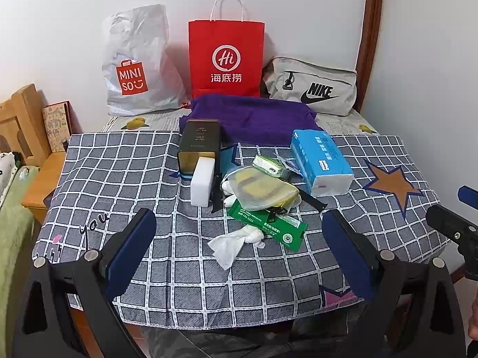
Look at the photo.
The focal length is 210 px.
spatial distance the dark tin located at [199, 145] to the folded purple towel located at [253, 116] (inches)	10.6
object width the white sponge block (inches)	1.3
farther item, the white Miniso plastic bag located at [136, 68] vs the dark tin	white Miniso plastic bag
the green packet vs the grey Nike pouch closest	green packet
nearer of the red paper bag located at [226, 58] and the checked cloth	checked cloth
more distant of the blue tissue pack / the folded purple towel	folded purple towel
